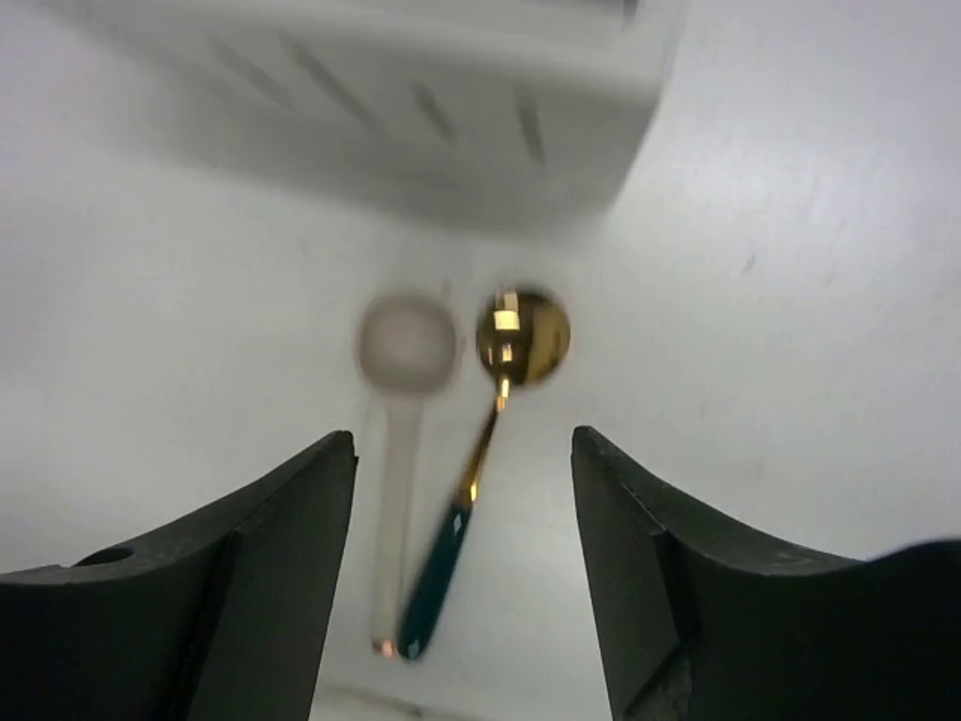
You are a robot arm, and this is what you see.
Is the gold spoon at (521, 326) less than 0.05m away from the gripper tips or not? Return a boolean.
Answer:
False
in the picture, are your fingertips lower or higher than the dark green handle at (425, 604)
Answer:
Higher
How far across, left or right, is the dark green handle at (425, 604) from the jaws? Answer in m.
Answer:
Left 0.023m
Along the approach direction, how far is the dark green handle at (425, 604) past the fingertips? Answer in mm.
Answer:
15mm
